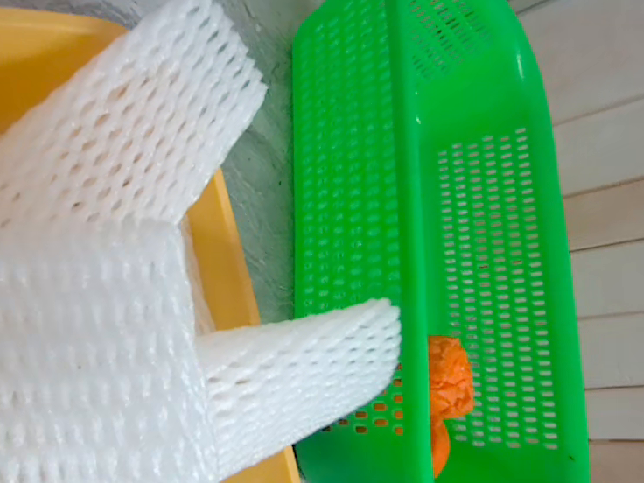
Tell me how far into the scene the green basket at (486, 256) sits, measured from the camera.
=> Approximately 53.1 centimetres.
